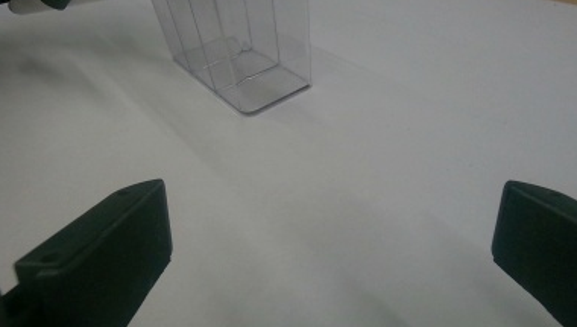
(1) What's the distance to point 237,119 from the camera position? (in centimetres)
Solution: 21.9 centimetres
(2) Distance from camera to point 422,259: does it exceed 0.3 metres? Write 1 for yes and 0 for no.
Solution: 0
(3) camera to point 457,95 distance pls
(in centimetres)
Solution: 22.1 centimetres
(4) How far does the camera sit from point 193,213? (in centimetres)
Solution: 16.4 centimetres
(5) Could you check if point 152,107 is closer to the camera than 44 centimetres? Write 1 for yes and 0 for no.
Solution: 1
